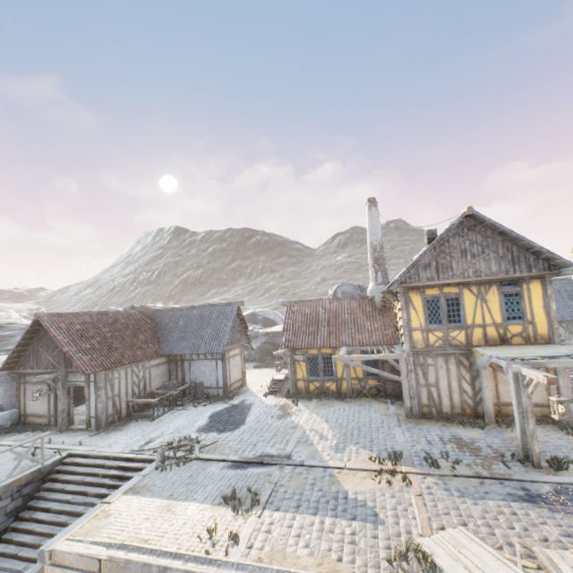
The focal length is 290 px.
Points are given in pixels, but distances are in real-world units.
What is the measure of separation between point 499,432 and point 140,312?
852 inches

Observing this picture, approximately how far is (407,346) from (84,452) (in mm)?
14561

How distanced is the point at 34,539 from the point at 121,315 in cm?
1186

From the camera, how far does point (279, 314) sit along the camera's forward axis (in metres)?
48.3

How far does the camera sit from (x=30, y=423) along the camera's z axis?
605 inches

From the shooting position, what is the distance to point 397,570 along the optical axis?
546 cm

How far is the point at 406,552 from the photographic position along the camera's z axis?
19.1ft

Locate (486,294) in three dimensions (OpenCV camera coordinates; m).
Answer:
(8.63, 0.33, 12.35)

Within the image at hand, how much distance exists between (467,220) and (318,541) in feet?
41.9

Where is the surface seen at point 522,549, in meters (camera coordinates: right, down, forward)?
(4.87, 5.43, 5.92)

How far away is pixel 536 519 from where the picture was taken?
21.8 feet

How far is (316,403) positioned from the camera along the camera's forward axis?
1589cm

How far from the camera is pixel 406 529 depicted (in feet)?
21.8

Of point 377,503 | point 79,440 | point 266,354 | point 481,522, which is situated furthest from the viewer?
point 266,354

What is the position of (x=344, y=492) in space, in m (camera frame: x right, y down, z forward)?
(1.64, 5.85, 8.12)

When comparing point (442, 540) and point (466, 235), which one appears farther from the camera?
point (466, 235)

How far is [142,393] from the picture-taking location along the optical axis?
664 inches

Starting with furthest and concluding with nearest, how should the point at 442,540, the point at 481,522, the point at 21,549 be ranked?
the point at 21,549 > the point at 481,522 > the point at 442,540

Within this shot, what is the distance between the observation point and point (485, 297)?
12383 millimetres

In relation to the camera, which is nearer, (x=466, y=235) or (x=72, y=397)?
(x=466, y=235)

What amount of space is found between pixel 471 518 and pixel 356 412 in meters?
7.39

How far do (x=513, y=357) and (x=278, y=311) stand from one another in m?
57.1

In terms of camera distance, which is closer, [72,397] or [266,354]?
[72,397]
